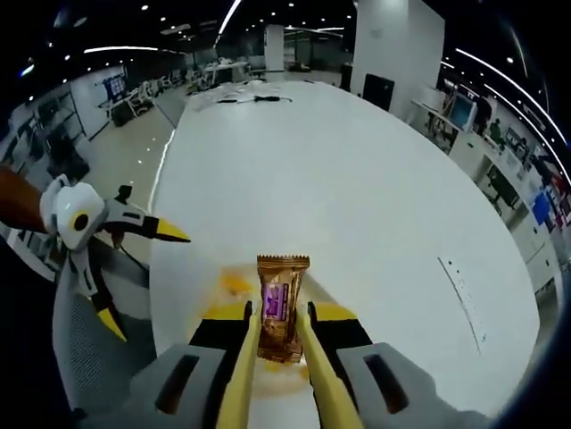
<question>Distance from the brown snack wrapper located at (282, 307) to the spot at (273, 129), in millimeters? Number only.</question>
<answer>642</answer>
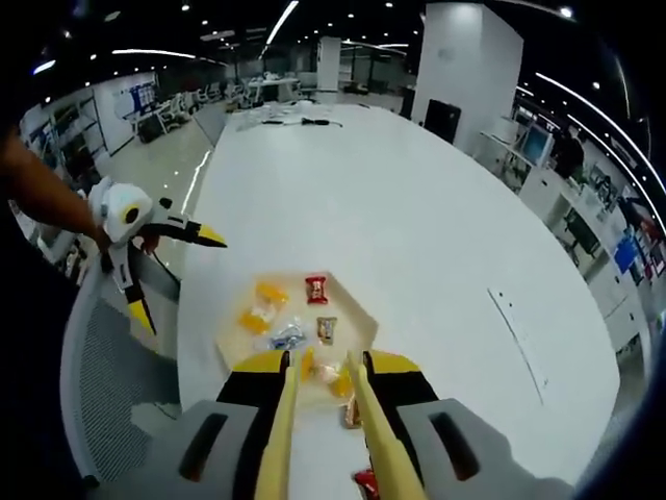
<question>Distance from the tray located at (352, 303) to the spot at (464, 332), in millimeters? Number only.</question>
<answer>207</answer>
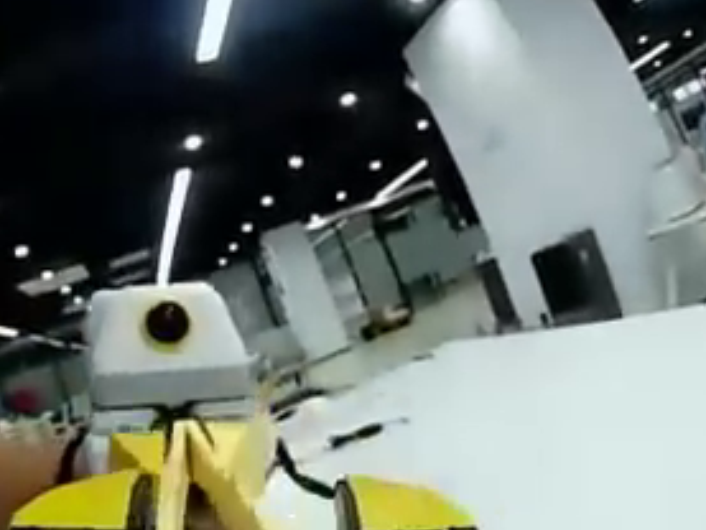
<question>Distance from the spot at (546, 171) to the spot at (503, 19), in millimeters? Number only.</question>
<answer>910</answer>
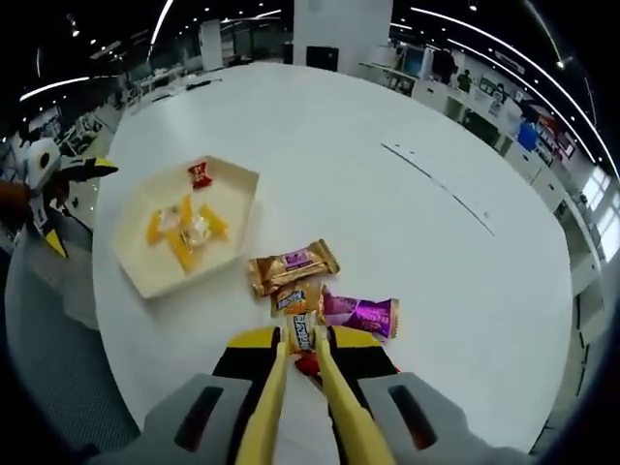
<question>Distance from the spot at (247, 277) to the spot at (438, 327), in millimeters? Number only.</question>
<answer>215</answer>
